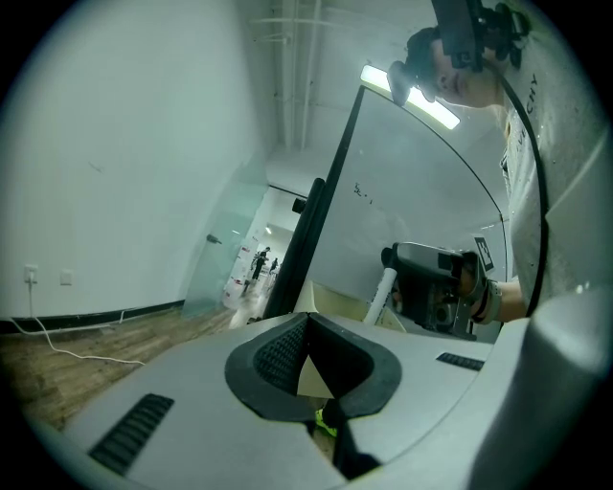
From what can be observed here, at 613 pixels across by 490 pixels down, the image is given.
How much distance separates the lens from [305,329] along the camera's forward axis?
3.76 inches

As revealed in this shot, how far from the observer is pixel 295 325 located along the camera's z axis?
0.09m

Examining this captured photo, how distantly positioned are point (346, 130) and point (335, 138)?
8.992 feet

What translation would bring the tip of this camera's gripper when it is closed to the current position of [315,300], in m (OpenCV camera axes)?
(0.004, 0.016, 0.058)

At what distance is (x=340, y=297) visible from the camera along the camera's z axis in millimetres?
175

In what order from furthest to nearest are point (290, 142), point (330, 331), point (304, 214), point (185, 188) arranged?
point (290, 142) > point (185, 188) > point (304, 214) > point (330, 331)

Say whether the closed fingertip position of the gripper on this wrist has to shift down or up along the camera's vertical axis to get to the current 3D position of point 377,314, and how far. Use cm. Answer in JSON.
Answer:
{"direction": "down", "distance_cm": 3.0}

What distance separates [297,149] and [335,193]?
3168 millimetres

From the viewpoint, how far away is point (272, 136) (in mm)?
2350

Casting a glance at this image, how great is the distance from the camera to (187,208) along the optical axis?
1263 mm

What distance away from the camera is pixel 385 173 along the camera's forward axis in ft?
0.97

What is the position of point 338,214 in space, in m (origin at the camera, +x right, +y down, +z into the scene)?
(0.058, -0.053, 0.253)

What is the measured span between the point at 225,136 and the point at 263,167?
1056 mm

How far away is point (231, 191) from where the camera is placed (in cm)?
185.9

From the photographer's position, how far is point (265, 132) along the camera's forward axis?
83.29 inches

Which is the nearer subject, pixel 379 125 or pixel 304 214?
pixel 304 214

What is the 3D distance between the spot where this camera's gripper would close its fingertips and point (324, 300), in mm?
64

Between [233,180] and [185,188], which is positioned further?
[233,180]

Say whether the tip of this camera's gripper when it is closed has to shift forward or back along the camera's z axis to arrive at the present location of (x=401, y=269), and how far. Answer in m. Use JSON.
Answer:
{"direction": "forward", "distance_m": 0.046}

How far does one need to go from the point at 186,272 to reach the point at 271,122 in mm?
2778

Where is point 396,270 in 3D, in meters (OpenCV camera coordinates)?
(0.110, 0.032, 0.159)

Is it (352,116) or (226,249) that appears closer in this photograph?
(352,116)

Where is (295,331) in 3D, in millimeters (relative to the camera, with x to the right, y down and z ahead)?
(-7, 57, 85)

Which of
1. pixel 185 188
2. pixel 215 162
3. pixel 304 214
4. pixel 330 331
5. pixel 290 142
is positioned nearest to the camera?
pixel 330 331

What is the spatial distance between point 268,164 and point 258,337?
3.19 meters

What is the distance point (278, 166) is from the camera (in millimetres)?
2687

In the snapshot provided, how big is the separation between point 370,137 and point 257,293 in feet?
10.78
